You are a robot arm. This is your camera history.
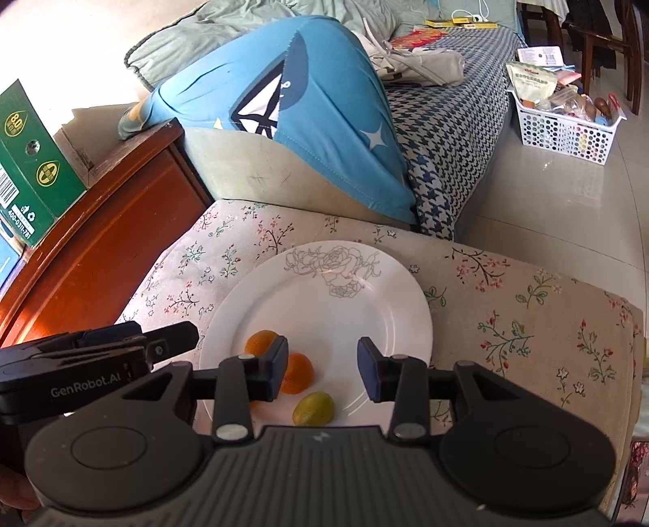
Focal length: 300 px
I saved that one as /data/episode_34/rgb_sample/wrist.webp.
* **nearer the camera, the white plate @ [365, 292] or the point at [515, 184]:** the white plate @ [365, 292]
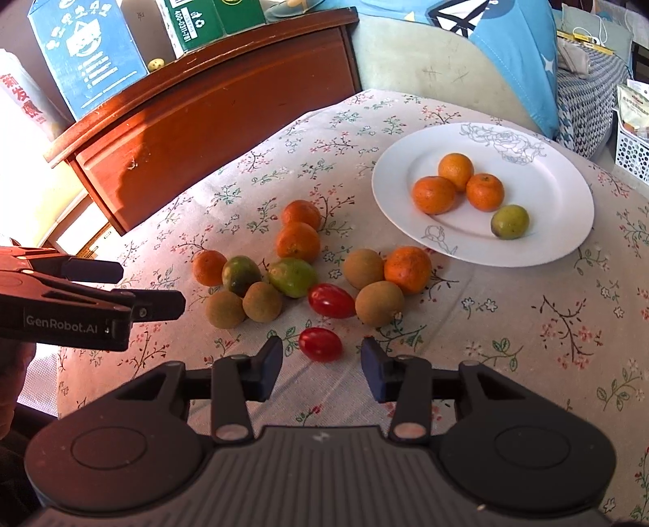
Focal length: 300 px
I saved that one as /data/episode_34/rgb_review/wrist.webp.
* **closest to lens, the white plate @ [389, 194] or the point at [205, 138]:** the white plate @ [389, 194]
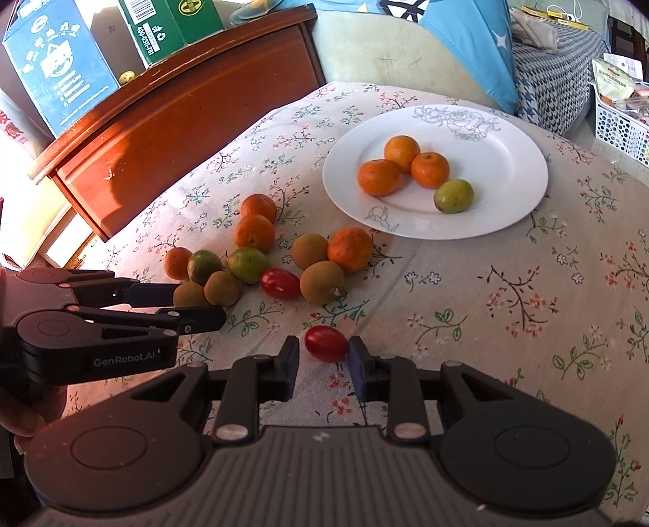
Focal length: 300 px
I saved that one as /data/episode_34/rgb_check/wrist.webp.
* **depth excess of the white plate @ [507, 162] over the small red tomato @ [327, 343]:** 2.7 inches
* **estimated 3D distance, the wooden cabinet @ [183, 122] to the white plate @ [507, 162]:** 16.0 inches
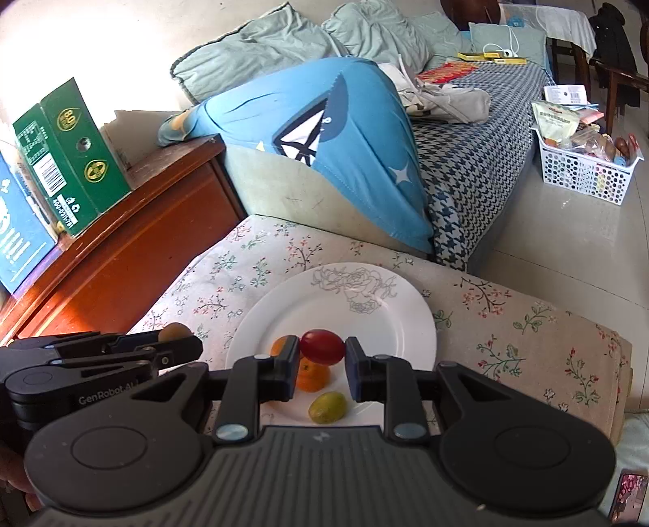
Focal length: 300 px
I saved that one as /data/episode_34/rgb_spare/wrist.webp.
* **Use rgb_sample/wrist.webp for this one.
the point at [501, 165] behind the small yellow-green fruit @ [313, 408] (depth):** 24.5 inches
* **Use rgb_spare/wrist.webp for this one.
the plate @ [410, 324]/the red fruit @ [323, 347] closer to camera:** the red fruit
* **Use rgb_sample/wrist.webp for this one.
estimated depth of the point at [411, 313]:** 8.6 inches
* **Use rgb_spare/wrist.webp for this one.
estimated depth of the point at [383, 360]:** 3.8 inches
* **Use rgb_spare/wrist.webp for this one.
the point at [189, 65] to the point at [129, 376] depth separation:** 15.9 inches
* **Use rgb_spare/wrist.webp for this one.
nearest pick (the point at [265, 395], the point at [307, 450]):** the point at [307, 450]
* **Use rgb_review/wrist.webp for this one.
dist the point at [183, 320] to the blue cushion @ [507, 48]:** 16.8 inches
